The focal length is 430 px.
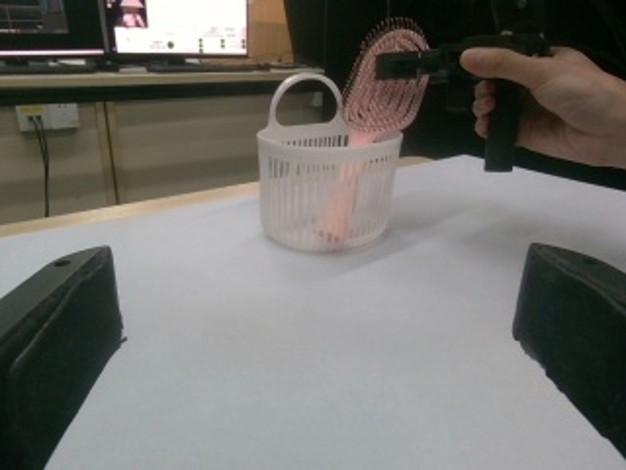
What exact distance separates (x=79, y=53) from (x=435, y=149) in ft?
4.431

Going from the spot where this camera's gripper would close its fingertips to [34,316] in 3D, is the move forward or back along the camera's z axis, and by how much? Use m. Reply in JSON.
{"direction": "back", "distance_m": 0.051}

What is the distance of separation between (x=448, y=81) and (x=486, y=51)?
3.9 centimetres

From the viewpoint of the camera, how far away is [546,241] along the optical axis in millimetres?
423

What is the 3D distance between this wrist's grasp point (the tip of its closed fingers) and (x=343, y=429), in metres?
0.124

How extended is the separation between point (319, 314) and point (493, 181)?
407mm

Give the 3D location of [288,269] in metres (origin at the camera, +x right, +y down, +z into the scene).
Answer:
(-0.020, 0.028, 0.342)

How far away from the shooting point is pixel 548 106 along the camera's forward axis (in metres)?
0.320

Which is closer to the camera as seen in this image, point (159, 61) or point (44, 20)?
point (44, 20)

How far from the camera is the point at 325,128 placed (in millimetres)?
420

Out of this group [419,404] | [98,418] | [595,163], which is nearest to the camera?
[98,418]

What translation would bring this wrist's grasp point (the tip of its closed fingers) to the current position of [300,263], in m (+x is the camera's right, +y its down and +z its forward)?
(-0.010, 0.016, 0.238)

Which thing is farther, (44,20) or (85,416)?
(44,20)

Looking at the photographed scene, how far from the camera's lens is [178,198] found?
0.532m

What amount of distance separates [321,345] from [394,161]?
0.624 ft

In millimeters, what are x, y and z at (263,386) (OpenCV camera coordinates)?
(-27, 81, 224)

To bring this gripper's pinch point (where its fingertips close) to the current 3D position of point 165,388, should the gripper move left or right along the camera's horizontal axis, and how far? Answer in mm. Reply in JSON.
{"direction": "left", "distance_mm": 77}

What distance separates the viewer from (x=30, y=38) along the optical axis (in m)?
1.416

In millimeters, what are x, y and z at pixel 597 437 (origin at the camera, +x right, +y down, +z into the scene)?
(133, 95, 211)

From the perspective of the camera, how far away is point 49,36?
1447 mm

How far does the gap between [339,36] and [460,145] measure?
1.750ft

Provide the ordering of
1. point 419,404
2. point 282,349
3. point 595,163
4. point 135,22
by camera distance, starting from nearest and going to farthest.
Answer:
point 419,404 < point 282,349 < point 595,163 < point 135,22

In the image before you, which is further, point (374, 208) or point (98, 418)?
point (374, 208)

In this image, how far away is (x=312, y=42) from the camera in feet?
6.653

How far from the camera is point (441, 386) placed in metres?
0.235

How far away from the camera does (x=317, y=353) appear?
251 millimetres

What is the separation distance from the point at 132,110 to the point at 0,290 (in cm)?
126.6
